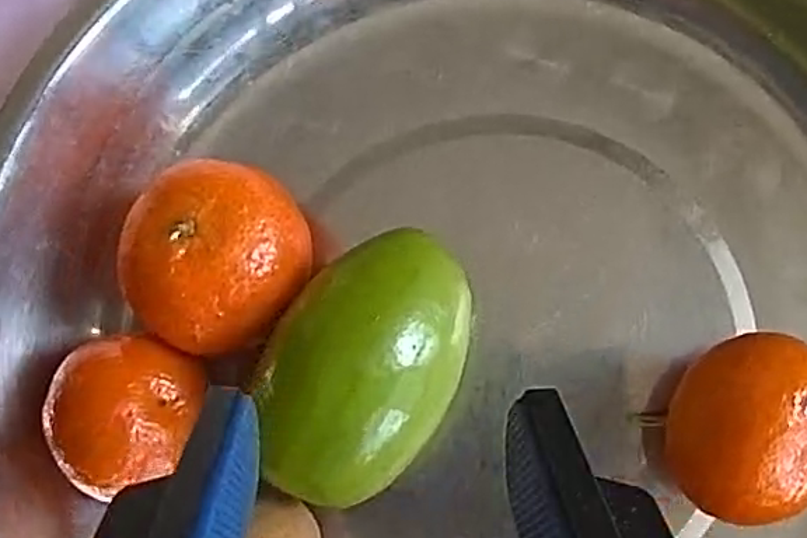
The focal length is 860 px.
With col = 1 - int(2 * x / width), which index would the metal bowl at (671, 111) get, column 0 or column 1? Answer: column 0
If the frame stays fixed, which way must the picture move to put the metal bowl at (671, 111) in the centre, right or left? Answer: left
